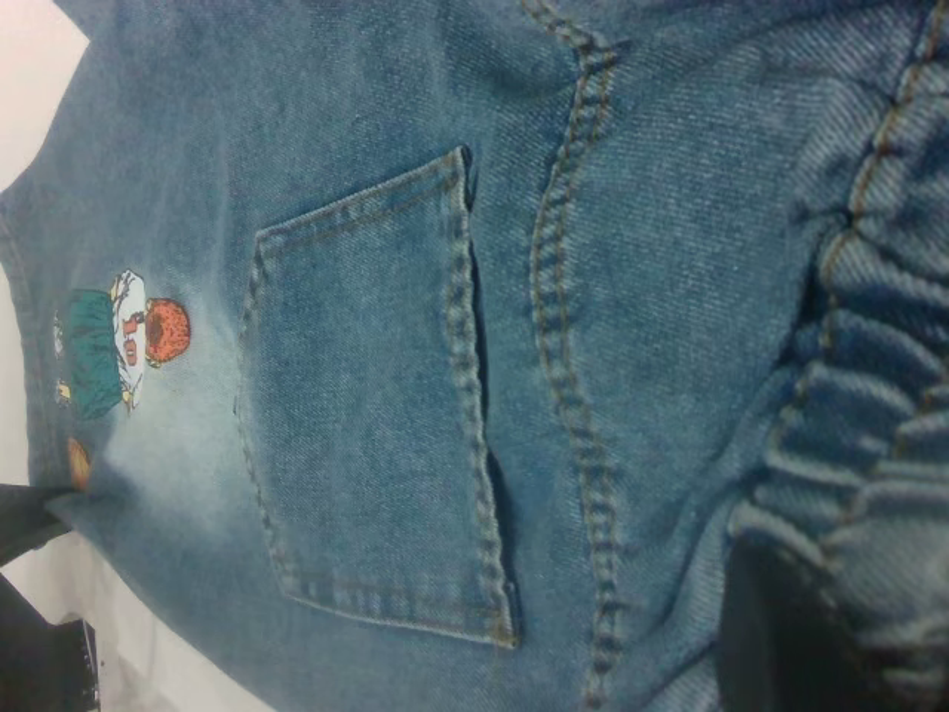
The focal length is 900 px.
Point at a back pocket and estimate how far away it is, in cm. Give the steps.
Location: (361, 399)
Edges: (341, 200), (388, 623)
Size in pixels = √((388 - 341)² + (623 - 200)²) = 426 px
Actual size ≈ 11.2 cm
Distance from the camera = focal length · actual size / size in pixels = 900 · 11.2 / 426 = 23.7 cm
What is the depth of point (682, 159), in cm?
15.1
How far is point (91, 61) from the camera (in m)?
0.363
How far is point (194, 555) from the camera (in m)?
0.339
